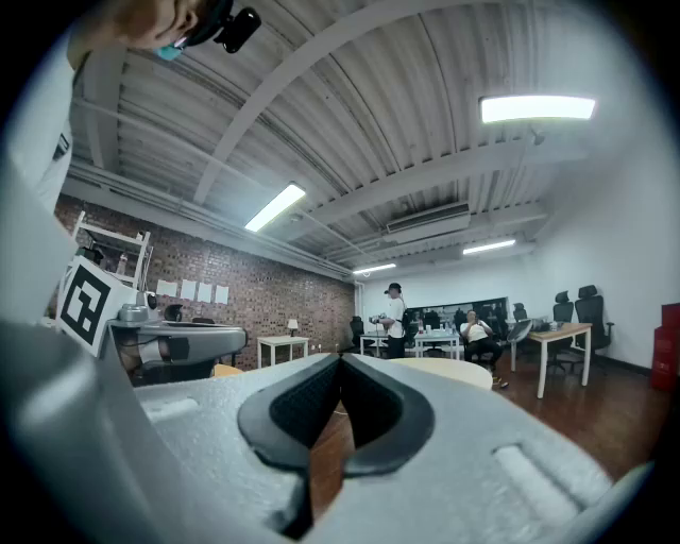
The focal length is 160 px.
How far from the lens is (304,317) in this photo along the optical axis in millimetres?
3770

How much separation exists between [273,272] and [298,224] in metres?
1.183

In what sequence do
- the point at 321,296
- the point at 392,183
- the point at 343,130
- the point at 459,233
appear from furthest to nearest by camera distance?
the point at 321,296 > the point at 459,233 > the point at 392,183 > the point at 343,130

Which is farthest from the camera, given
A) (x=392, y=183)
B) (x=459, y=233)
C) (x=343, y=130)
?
(x=459, y=233)

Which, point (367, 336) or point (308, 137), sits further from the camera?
point (367, 336)

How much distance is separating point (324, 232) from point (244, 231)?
1.579 m

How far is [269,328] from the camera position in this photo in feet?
9.629

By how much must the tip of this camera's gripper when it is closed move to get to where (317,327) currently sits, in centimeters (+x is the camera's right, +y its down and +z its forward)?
(-66.5, 141.8, 396.9)

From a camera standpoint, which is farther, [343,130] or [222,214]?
[222,214]

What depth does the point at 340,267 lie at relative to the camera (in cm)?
454.0

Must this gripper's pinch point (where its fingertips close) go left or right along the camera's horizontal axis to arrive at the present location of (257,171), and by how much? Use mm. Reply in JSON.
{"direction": "left", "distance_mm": 1124}

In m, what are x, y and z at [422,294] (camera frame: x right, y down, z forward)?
(2.494, 0.703, 4.662)

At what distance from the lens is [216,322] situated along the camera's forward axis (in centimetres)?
213.4

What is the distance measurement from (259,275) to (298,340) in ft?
4.829

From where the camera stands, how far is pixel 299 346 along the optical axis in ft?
11.215

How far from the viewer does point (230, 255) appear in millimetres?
2522

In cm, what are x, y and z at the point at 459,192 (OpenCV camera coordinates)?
(194.7, -132.6, 214.6)

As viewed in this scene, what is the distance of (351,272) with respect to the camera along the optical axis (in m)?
4.710

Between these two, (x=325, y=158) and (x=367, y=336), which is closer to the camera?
(x=325, y=158)

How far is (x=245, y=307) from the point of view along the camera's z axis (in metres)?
2.628

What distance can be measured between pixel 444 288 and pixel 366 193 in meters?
3.833

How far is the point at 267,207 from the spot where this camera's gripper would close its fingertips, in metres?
1.929

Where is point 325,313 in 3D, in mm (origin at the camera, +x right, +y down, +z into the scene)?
(-478, 1183, 4433)

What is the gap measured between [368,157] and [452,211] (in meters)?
1.573

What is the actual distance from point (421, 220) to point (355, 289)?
3883 millimetres

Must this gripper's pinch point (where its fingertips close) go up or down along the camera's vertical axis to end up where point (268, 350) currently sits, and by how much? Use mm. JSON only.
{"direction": "down", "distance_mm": 1480}

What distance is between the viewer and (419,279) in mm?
4773
